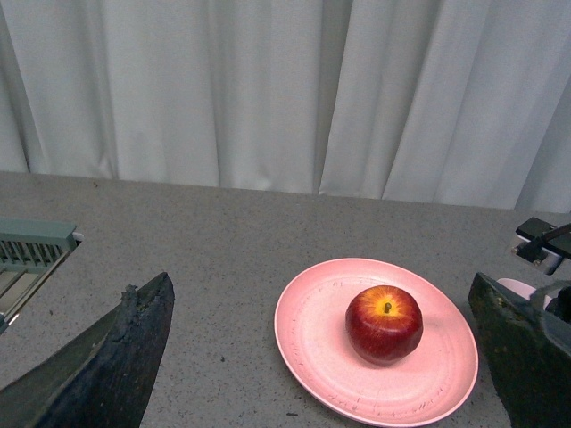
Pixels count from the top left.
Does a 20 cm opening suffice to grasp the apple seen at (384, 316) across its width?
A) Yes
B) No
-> A)
